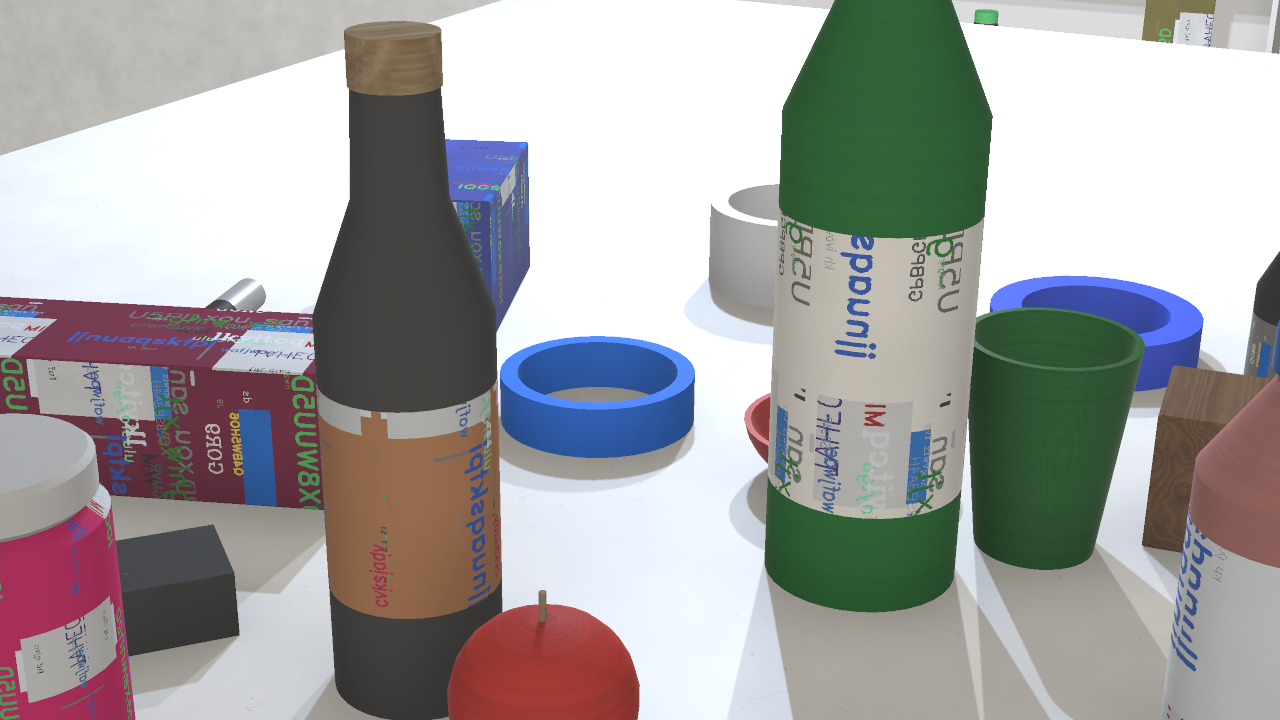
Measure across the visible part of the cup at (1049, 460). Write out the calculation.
Physical size ≈ 10.7 cm
Edge pixels: (1040, 569), (1062, 309)
Size in pixels = sqrt((1062 - 1040)^2 + (569 - 309)^2) = 261 px
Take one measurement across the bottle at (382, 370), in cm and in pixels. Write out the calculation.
Physical size ≈ 5.8 cm
Edge pixels: (316, 373), (496, 367)
Size in pixels = sqrt((496 - 316)^2 + (373 - 367)^2) = 180 px
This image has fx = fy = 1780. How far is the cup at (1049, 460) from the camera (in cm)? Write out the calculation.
Depth = focal length * physical size / size in pixels = 1780 * 10.7 / 261 = 73.0 cm
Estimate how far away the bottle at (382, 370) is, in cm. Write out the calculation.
Depth = focal length * physical size / size in pixels = 1780 * 5.8 / 180 = 57.4 cm
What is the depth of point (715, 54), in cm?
162.0
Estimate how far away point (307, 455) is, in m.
0.748
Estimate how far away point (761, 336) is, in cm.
95.5
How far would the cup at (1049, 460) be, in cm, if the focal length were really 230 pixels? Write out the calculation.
Depth = focal length * physical size / size in pixels = 230 * 10.7 / 261 = 9.4 cm
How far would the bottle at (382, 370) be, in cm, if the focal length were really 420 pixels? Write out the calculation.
Depth = focal length * physical size / size in pixels = 420 * 5.8 / 180 = 13.5 cm
